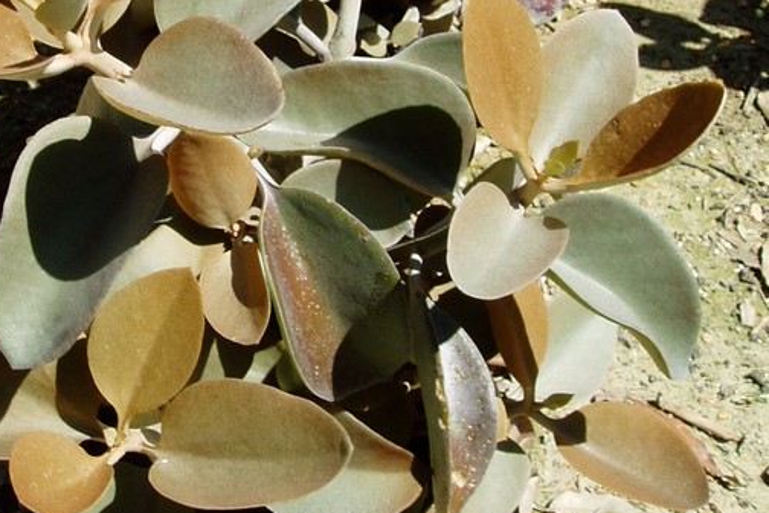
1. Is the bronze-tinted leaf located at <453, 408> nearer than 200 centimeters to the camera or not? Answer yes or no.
yes
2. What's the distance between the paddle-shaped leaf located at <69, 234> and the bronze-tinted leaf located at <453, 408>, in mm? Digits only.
186
